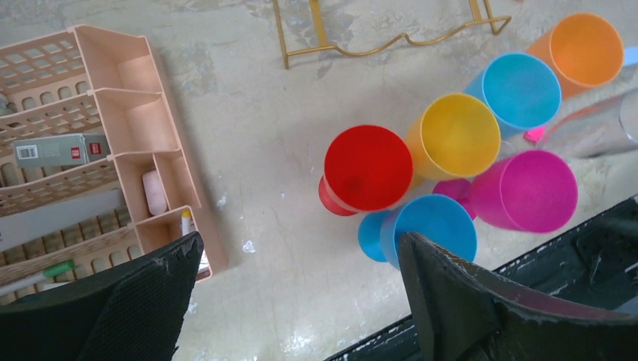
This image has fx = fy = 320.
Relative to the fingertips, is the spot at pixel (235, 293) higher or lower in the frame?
In the frame, the spot at pixel (235, 293) appears lower than the fingertips.
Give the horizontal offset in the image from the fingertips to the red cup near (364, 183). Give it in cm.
Should be 5.7 cm right.
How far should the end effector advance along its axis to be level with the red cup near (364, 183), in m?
0.182 m.
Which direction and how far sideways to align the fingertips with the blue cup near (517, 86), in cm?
Best guess: 22.6 cm right.
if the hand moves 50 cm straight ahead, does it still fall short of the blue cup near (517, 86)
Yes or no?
no
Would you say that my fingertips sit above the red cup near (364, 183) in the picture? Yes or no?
No.
